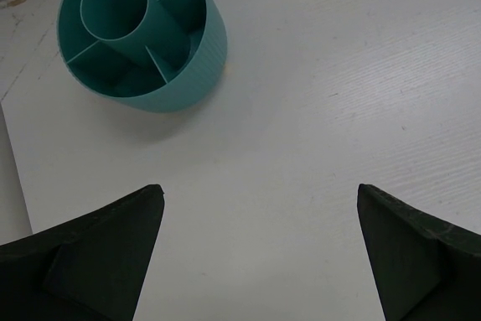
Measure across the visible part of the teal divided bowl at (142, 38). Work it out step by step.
True span ≈ 15.7 cm
Edge pixels: (58, 31), (224, 31)
Span in pixels = 224 - 58 = 166 px
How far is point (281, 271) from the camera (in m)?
0.353
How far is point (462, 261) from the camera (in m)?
0.068
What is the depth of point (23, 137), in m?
0.409
